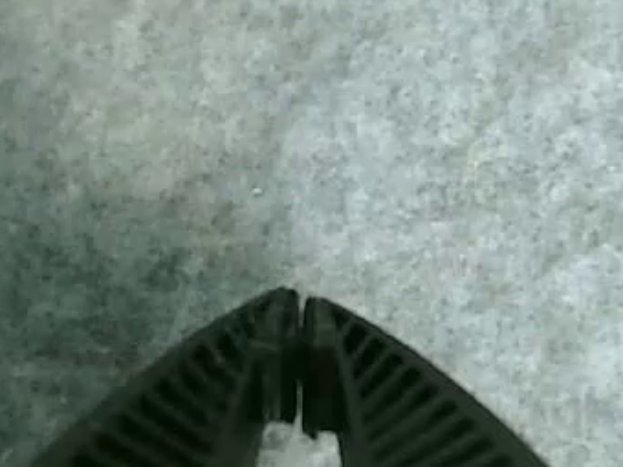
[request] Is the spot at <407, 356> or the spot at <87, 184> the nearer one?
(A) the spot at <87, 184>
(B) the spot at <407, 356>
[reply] B
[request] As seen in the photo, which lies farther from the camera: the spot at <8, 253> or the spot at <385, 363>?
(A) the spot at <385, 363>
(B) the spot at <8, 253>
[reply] B
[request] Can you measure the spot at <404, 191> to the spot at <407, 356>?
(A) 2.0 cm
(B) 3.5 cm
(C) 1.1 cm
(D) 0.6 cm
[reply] B
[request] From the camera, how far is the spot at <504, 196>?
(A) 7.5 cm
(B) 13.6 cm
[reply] B
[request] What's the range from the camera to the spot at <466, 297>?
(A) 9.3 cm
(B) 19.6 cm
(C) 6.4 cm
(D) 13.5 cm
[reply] D
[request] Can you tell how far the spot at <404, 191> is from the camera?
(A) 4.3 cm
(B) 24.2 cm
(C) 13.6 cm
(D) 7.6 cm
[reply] C
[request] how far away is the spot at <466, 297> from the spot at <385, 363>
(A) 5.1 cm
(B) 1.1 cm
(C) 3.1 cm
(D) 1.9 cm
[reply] C
